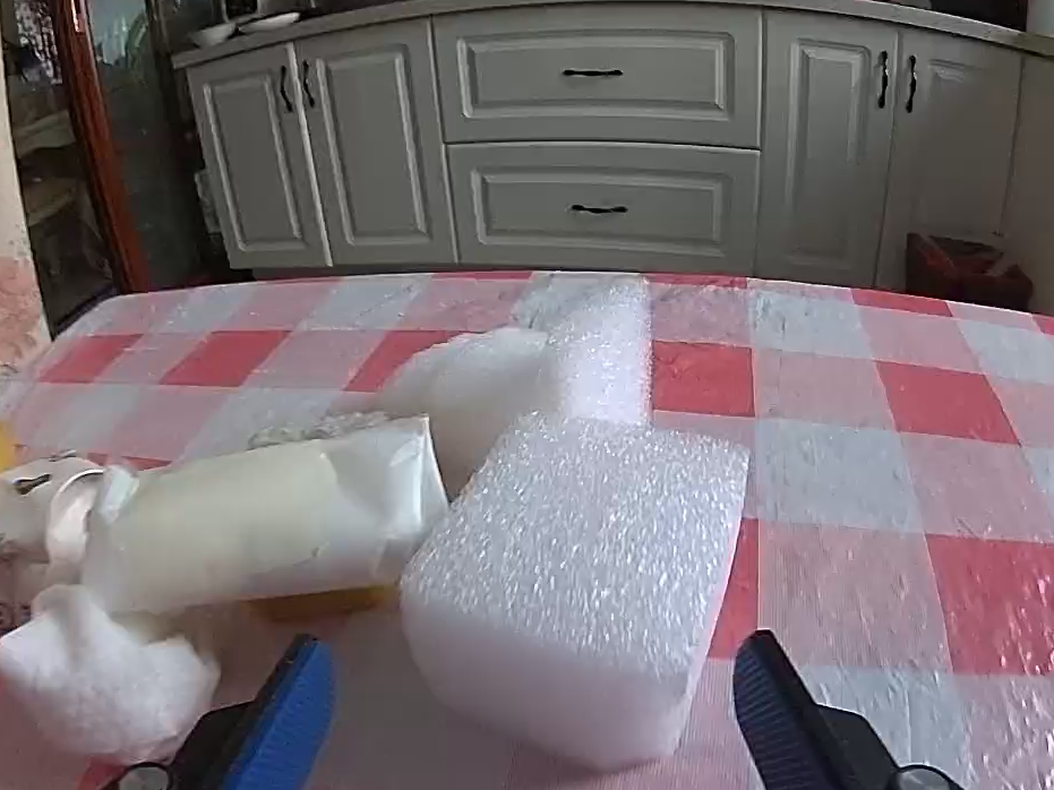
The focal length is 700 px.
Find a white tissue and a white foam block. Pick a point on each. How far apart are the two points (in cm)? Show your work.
White tissue: pixel (104, 686), depth ≈ 12.9 cm
White foam block: pixel (563, 600), depth ≈ 13.1 cm
Gap in the image plane ≈ 10.3 cm
Depth gap = 13.1 − 12.9 = 0.2 cm
Straight-line distance = √(gap in the image plane² + depth gap²) = √(10.3² + 0.2²) = 10.3 cm
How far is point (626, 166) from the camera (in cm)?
146.4
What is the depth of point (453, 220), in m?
1.665
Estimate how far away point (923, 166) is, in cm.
124.8
